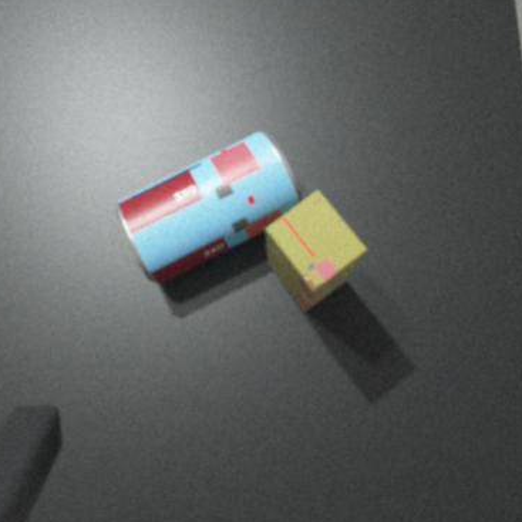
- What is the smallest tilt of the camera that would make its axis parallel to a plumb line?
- Approx. 10°
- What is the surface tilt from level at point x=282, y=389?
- Approx. 0°
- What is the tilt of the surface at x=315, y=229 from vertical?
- Approx. 90°
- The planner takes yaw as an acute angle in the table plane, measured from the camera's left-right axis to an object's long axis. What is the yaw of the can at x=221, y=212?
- Approx. 27°
